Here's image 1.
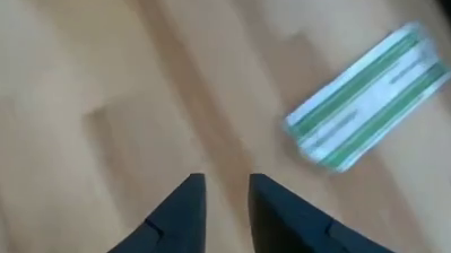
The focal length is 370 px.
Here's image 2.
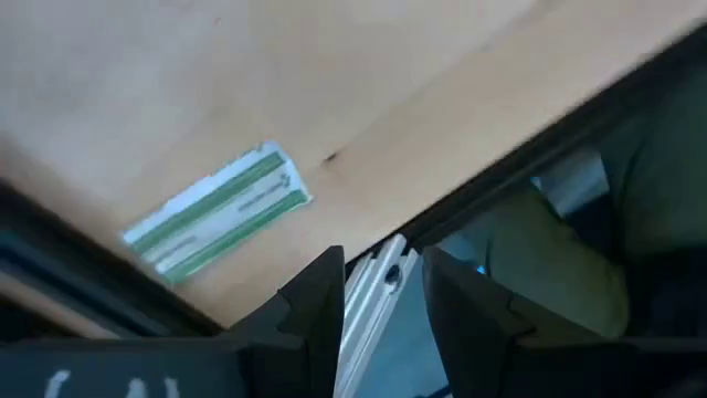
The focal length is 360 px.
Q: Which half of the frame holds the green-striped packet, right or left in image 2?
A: left
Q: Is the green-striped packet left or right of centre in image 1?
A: right
